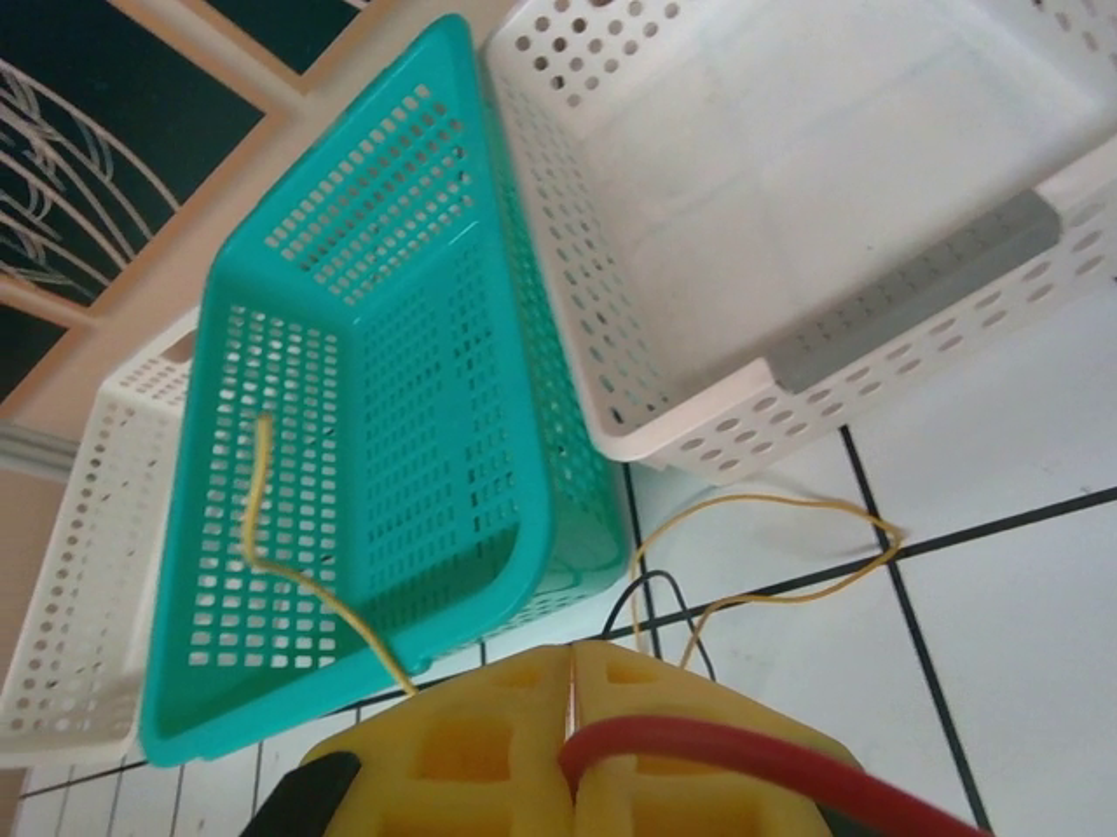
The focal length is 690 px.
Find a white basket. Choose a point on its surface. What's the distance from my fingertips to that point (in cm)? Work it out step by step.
Where the fingertips would meet: at (573, 680), depth: about 9.3 cm
White basket: at (75, 675), depth: about 56.9 cm
Ahead = object depth - fingertip depth = 56.9 - 9.3 = 47.6 cm
Right of the fingertips: about -40.4 cm
Down from the fingertips: about 17.4 cm
Total distance = sqrt(ahead^2 + right^2 + down^2) = sqrt(47.6^2 + (-40.4)^2 + 17.4^2) = 64.8 cm
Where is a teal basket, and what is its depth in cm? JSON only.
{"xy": [377, 314], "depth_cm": 52.2}
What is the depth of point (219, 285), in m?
0.482
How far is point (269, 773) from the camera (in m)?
0.425
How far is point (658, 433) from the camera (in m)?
0.223
